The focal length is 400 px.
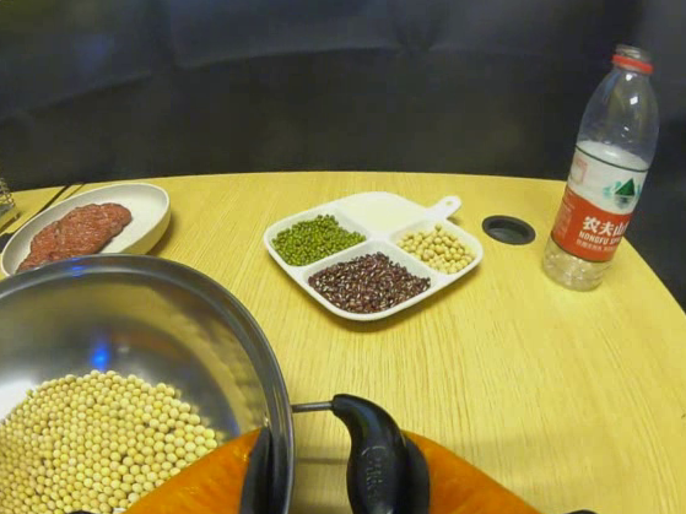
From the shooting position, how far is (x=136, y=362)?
233mm

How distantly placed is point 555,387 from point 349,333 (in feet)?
0.49

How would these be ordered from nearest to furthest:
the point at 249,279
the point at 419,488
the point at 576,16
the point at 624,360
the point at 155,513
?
the point at 155,513
the point at 419,488
the point at 624,360
the point at 249,279
the point at 576,16

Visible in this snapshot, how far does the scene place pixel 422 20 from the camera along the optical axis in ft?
1.36

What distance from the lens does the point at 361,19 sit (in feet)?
1.39

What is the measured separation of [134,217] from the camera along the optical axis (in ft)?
1.41

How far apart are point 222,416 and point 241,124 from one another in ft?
1.53

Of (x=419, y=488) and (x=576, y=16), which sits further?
(x=576, y=16)

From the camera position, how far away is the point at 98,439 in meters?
0.18

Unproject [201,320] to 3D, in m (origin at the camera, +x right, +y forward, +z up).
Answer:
(-0.079, 0.210, -0.041)

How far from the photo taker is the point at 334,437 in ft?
0.65

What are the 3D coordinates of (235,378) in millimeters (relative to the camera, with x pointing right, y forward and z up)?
(-57, 193, -72)

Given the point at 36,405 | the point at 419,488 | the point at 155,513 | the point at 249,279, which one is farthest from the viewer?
the point at 249,279

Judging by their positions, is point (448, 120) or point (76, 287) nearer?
point (76, 287)

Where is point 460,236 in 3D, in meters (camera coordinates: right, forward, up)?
(0.108, 0.351, 0.022)

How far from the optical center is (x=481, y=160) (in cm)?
52.8

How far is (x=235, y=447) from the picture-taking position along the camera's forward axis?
0.12 metres

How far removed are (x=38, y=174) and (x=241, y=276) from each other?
60.5 cm

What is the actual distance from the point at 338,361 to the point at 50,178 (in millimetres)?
703

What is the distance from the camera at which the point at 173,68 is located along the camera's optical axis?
0.47m

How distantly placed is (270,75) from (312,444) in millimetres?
496

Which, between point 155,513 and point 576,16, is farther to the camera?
point 576,16

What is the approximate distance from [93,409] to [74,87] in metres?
0.58
